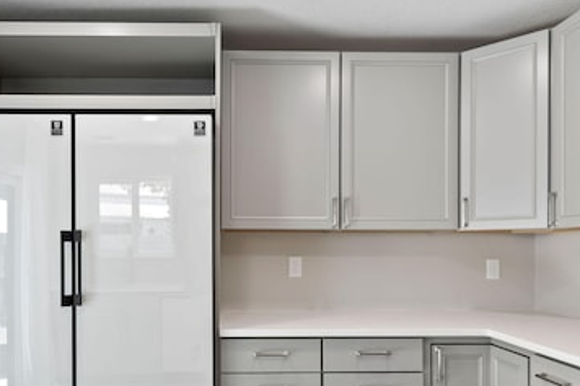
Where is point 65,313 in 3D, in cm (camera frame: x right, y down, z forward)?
(-92, 49, 209)

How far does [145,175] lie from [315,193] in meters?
0.94

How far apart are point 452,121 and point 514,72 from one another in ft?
1.13

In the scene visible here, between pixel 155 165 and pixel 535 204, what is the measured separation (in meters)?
1.75

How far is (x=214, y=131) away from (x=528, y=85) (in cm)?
150

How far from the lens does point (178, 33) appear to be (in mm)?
2413

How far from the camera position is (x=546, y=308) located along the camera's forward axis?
3187 mm

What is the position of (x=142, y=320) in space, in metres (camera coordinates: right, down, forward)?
(-0.61, 0.53, 2.15)

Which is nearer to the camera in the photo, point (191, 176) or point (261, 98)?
point (191, 176)

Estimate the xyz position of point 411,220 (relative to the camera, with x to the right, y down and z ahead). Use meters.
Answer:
(0.61, 0.15, 2.89)

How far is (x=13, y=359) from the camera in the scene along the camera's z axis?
2.04m

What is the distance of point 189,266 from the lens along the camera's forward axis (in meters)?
2.20

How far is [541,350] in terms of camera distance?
2143mm

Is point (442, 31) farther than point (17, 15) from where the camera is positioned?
Yes

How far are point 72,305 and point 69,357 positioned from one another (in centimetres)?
22

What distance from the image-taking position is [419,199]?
9.53 feet

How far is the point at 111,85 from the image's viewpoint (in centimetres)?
301

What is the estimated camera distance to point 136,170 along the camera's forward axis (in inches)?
86.1

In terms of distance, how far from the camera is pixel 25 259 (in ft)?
6.82

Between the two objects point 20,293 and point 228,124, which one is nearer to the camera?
point 20,293

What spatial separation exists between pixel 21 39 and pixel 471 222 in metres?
2.34
